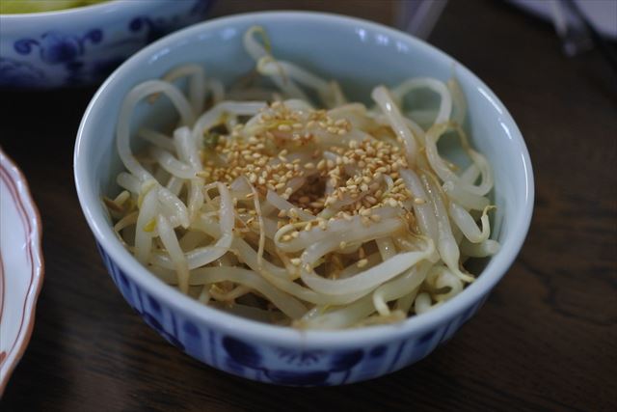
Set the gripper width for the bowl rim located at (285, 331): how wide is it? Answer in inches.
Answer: It measures about 4 in.
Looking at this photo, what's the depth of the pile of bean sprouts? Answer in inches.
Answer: I'd say 13 in.
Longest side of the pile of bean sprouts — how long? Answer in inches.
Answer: 4 in end to end.
